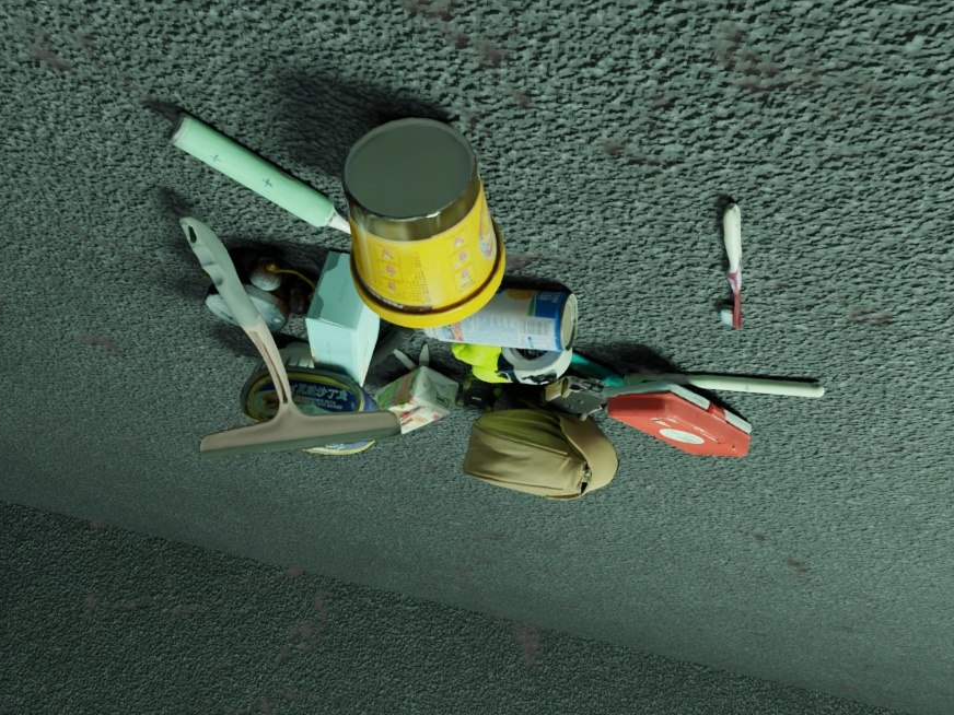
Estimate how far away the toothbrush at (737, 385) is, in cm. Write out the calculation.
Edges: (627, 375), (824, 389)
Actual size across the line of sight ~ 19.3 cm
Size in pixels = sqrt((824 - 627)**2 + (389 - 375)**2) = 197 px
Focal length ~ 1000 px
Distance from the camera = focal length * actual size / size in pixels = 1000 * 19.3 / 197 = 98.0 cm
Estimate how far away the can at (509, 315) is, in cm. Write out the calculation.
Edges: (422, 329), (573, 339)
Actual size across the line of sight ~ 13.8 cm
Size in pixels = sqrt((573 - 422)**2 + (339 - 329)**2) = 151 px
Distance from the camera = focal length * actual size / size in pixels = 1000 * 13.8 / 151 = 91.4 cm
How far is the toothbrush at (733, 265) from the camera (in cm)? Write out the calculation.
Edges: (732, 202), (732, 326)
Actual size across the line of sight ~ 9.7 cm
Size in pixels = 326 - 202 = 124 px
Distance from the camera = focal length * actual size / size in pixels = 1000 * 9.7 / 124 = 78.2 cm
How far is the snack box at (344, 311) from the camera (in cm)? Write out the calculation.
Edges: (349, 255), (315, 362)
Actual size across the line of sight ~ 11.1 cm
Size in pixels = sqrt((349 - 315)**2 + (362 - 255)**2) = 112 px
Distance from the camera = focal length * actual size / size in pixels = 1000 * 11.1 / 112 = 99.1 cm
